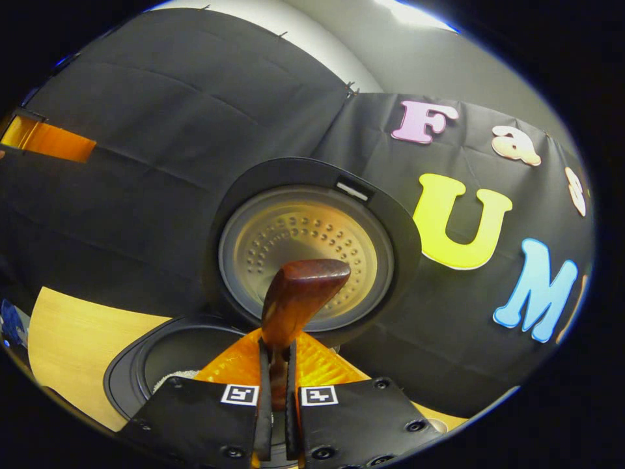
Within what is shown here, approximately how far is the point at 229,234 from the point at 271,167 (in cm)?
8.8

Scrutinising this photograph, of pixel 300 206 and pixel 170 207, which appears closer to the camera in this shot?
pixel 300 206

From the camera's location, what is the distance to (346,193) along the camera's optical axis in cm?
17.3

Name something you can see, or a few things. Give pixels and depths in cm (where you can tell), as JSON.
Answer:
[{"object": "tabletop", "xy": [70, 338]}, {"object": "pot", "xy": [168, 358]}, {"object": "open lid", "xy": [310, 241], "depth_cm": 20.2}]

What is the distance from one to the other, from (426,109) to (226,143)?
100.3 centimetres

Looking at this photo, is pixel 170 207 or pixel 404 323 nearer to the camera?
pixel 404 323

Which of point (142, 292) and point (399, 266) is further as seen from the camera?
point (142, 292)

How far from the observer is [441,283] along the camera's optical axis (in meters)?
0.518

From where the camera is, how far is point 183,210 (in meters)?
0.650

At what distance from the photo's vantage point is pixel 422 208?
2.042 feet

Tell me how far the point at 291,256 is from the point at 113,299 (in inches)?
32.60

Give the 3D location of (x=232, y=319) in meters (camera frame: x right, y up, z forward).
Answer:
(-0.095, -0.118, 0.220)

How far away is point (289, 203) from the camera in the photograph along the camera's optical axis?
0.186 metres

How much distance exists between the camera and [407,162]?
0.721 meters

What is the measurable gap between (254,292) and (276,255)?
0.060m

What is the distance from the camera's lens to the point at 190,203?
66.0 cm

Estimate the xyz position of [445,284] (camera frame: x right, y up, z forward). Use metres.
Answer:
(0.402, -0.160, 0.509)

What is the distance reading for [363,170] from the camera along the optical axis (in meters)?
0.810
